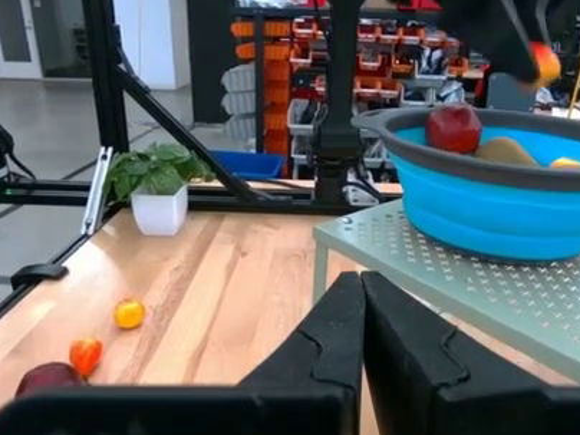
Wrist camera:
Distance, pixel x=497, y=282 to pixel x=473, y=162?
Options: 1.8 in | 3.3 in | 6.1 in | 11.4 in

3.3 in

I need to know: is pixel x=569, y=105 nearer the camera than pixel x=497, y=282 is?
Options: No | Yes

No

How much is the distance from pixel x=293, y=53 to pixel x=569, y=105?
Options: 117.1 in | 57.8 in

57.8 in

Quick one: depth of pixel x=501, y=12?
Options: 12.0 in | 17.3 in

12.0 in

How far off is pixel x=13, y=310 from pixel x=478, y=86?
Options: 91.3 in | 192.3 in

91.3 in

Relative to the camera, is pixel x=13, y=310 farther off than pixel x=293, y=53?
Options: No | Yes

No

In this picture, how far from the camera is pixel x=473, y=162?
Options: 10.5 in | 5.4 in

10.5 in

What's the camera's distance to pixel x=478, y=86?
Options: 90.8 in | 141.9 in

90.8 in

